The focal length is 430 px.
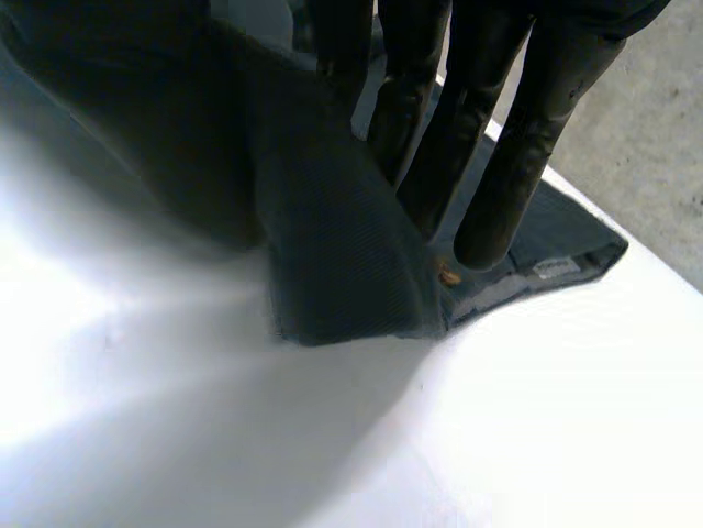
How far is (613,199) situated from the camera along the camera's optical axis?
57.6 centimetres

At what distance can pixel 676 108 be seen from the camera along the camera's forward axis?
51.7cm

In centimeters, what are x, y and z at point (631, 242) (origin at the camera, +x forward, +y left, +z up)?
(54.5, -36.0, 2.3)

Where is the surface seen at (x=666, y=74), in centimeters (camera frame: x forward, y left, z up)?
(51.9, -38.6, 22.5)

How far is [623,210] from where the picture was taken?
570 mm

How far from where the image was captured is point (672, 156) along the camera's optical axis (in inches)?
20.71

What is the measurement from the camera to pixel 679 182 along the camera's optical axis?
0.525 meters

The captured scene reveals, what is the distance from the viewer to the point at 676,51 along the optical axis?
511 mm

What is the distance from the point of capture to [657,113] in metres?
0.530

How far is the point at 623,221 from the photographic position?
57.1 cm

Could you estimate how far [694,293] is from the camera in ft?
1.654

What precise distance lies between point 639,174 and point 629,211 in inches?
1.92

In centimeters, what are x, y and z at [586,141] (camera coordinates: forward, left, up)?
(59.0, -32.7, 16.3)
